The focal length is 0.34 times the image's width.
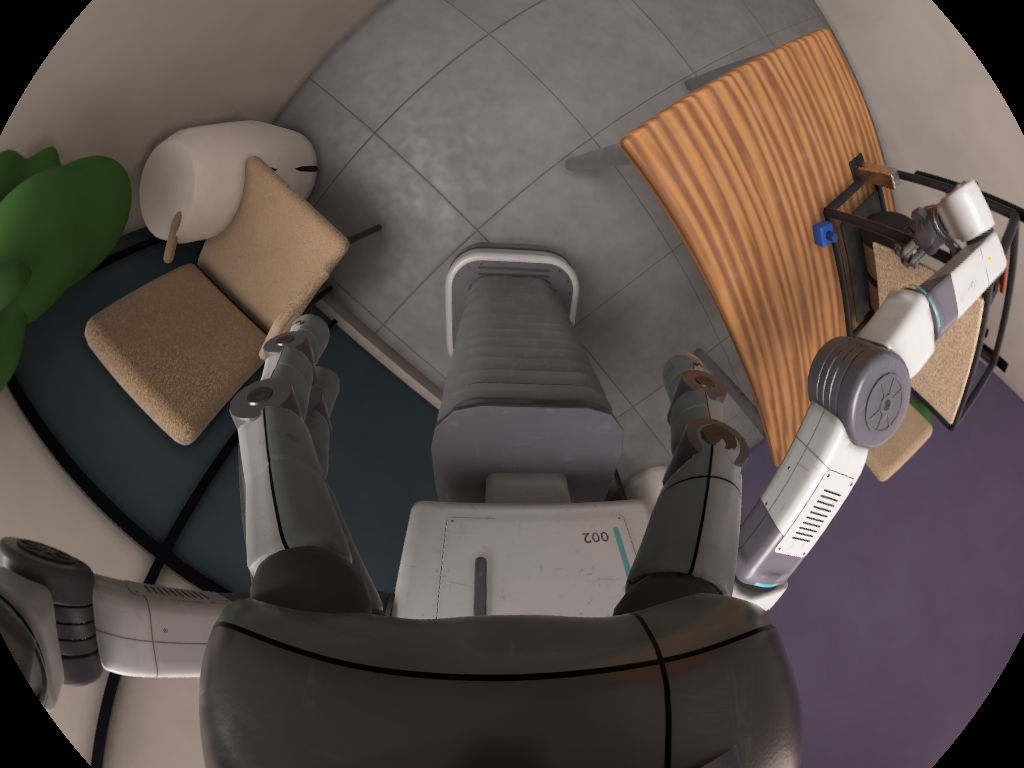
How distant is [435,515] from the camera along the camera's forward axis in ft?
1.386

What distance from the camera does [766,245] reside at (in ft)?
1.863

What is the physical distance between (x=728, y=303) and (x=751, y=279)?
8.3 cm

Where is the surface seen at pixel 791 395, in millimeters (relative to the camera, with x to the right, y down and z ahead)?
(852, 35, 803)

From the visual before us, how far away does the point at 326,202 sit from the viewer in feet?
3.758

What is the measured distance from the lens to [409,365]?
1568 mm

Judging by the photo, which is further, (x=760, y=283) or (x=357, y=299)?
(x=357, y=299)

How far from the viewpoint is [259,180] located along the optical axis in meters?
0.681

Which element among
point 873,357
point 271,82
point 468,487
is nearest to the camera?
point 873,357

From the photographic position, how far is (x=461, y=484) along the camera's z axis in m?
0.583

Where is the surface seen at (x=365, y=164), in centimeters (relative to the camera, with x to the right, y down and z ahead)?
(-58.1, -87.0, 108.0)

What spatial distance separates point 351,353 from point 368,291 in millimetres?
284

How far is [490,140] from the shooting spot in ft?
3.509

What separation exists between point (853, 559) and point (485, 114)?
2.842 m

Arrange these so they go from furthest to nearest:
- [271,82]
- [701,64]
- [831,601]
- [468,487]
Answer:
[831,601] → [701,64] → [271,82] → [468,487]

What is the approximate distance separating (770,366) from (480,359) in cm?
76.4

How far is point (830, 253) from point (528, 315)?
32.75 inches

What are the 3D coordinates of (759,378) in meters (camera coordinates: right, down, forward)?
(0.671, -0.015, 0.762)

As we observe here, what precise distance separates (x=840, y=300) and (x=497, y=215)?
1.233m

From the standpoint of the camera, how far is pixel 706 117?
17.01 inches

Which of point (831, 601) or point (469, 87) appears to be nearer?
point (469, 87)

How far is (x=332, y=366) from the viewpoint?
1202 mm

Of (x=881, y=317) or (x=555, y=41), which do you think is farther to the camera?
(x=555, y=41)
